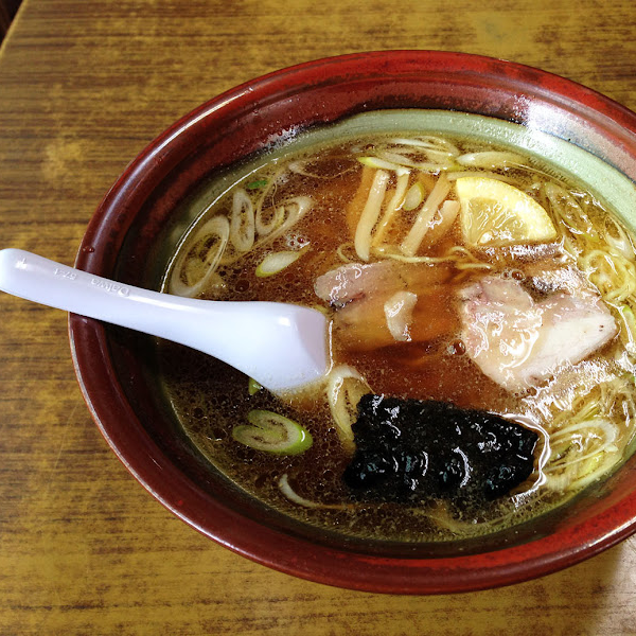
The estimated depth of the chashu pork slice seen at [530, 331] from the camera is 11.5in.
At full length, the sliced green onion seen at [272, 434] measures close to 1.0in.
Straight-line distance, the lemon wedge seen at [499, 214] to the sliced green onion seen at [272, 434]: 4.6in.
